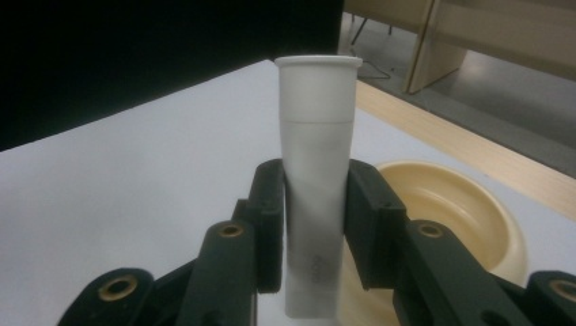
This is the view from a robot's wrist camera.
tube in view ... Yes.
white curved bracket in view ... No.
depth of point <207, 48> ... 85.0 cm.
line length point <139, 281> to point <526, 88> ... 230.7 cm.
